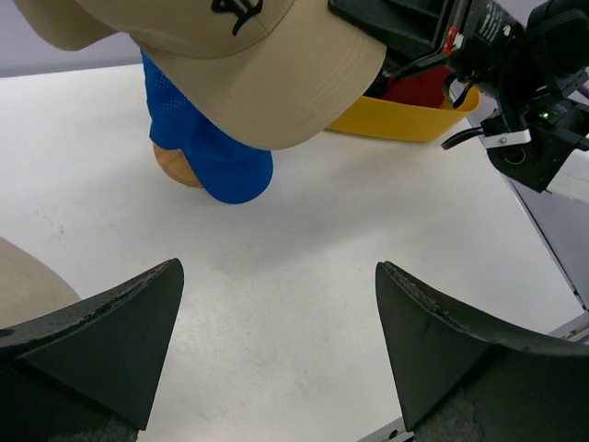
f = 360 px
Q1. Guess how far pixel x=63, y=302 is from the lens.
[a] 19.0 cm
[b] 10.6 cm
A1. a

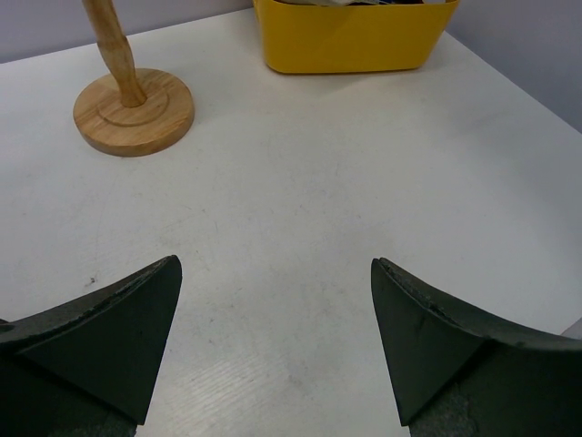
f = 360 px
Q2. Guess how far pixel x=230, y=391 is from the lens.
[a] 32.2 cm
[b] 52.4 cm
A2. a

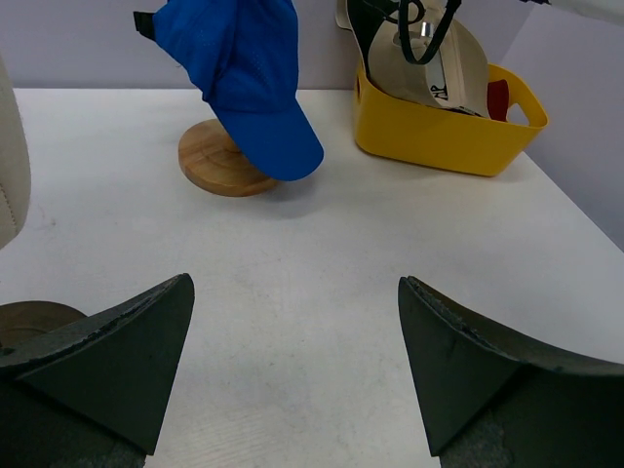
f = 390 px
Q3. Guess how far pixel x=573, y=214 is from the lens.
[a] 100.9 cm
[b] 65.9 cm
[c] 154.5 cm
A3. b

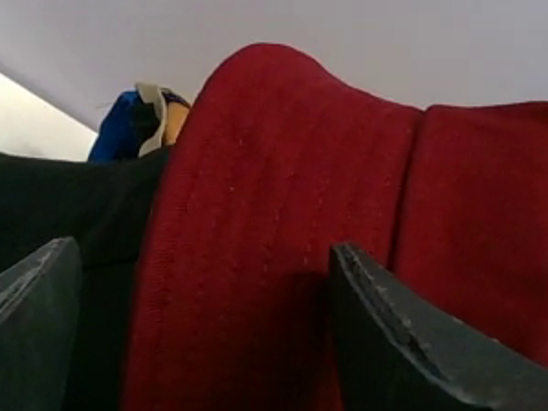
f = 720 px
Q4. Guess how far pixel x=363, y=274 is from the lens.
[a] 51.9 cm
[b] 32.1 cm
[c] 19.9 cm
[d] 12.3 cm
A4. d

